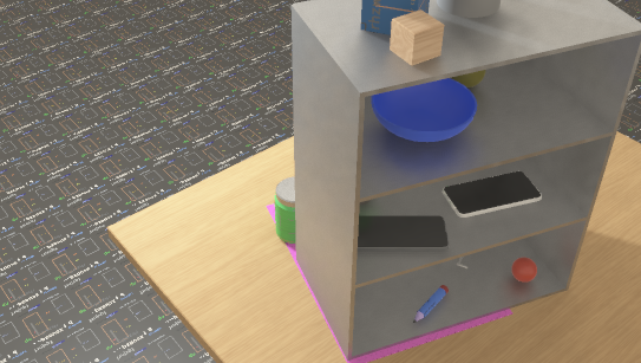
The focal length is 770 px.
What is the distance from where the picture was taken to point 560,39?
3.284ft

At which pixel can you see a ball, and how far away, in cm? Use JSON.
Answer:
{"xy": [524, 270], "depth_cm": 133.3}

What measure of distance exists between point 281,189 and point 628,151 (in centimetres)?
77.5

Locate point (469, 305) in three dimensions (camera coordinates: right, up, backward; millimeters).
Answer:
(252, -210, -1319)

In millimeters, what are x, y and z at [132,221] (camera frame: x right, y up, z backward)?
(-363, -78, -1479)

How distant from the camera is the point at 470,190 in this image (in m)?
1.274

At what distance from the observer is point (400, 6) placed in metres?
0.977

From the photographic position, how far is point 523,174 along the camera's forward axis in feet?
4.288

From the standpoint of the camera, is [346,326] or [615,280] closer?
[346,326]

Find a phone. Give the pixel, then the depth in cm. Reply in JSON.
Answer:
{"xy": [491, 194], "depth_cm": 126.8}

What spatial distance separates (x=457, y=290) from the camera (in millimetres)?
1345

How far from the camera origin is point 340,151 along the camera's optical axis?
1.023 meters

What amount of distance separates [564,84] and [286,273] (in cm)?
57.0

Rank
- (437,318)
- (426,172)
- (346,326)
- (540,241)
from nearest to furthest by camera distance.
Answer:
(426,172) → (346,326) → (437,318) → (540,241)

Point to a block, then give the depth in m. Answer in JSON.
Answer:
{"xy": [416, 37], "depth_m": 0.925}

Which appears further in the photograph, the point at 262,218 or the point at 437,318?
the point at 262,218

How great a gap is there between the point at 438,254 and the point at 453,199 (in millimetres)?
123

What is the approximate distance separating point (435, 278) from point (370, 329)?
0.540 feet

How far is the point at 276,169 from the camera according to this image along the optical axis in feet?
5.253

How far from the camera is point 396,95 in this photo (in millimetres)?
1168
